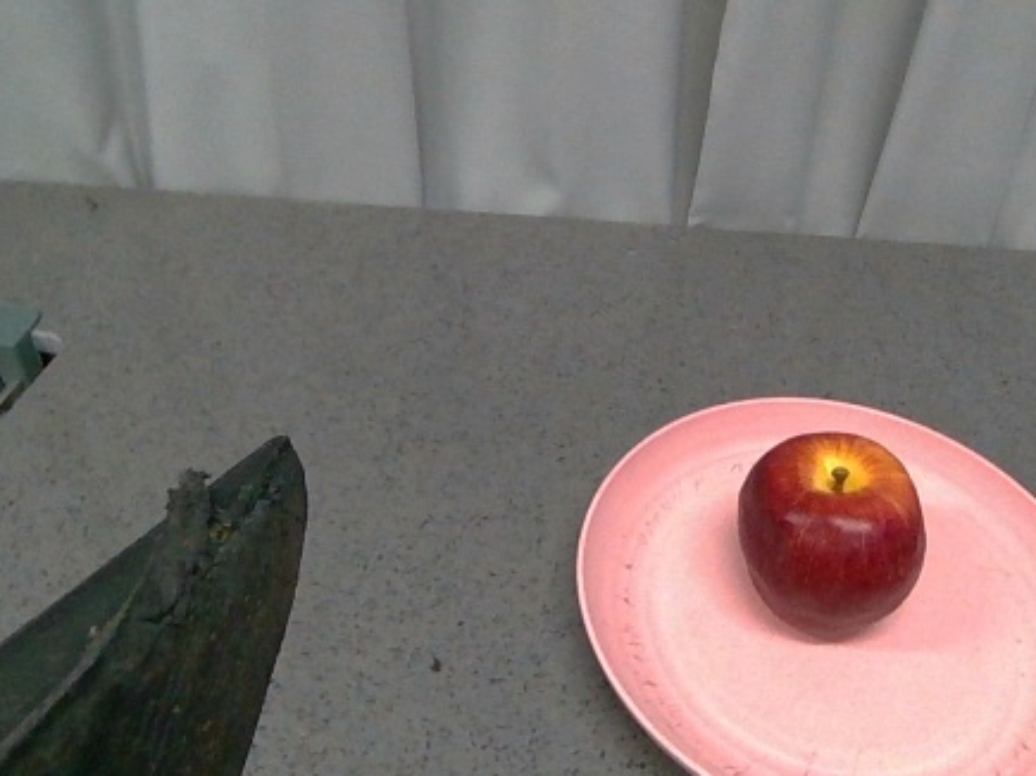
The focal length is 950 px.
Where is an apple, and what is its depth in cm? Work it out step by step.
Location: (829, 512)
Edges: (800, 434), (864, 626)
Size in the image = √((864 − 800)² + (626 − 434)²) = 202 px
Real size ≈ 8.2 cm
Depth = focal length × real size / size in the image = 950 × 8.2 / 202 = 38.6 cm
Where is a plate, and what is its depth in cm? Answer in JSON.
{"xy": [934, 731], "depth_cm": 37.2}
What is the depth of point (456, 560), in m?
0.441
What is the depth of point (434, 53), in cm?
66.6
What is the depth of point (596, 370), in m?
0.566
